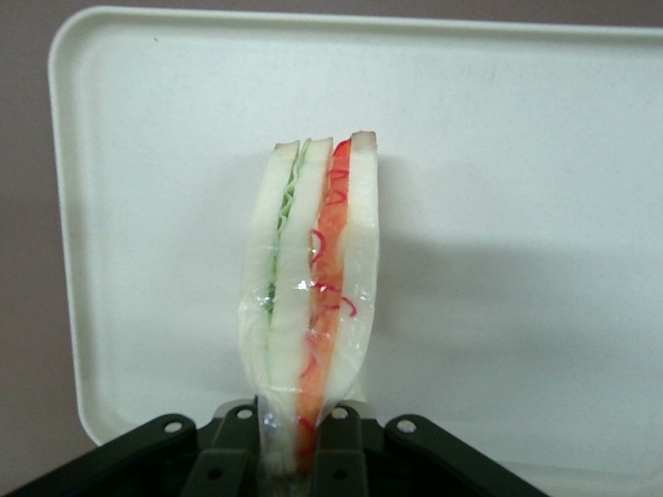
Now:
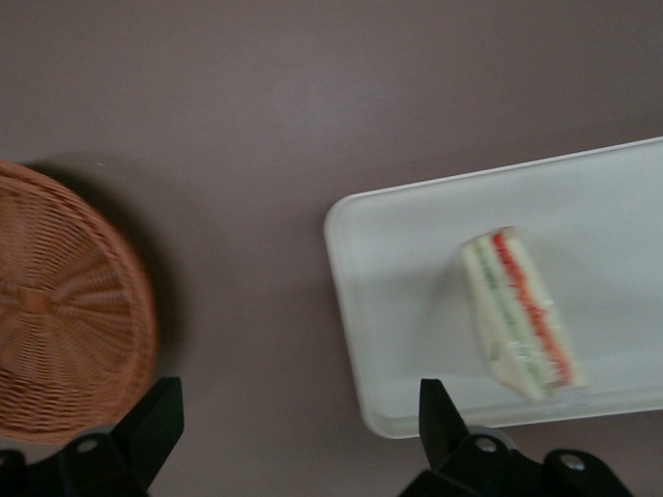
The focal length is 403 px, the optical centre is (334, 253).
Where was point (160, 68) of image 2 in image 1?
out of view
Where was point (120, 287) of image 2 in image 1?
out of view
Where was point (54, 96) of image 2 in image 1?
out of view
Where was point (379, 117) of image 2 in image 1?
out of view
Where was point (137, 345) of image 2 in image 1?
out of view
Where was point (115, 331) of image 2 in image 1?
out of view
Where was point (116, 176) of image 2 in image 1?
out of view
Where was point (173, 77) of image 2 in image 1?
out of view
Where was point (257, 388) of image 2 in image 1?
out of view
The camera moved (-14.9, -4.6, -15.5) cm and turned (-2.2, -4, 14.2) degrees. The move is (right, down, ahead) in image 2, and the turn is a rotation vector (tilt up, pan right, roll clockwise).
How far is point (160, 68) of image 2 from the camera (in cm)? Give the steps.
Match in image 1: out of view, so can't triangulate
Depth by eye ≈ 35.9 cm
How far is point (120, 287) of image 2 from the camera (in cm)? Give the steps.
Match in image 1: out of view, so can't triangulate
Depth by eye ≈ 40.2 cm
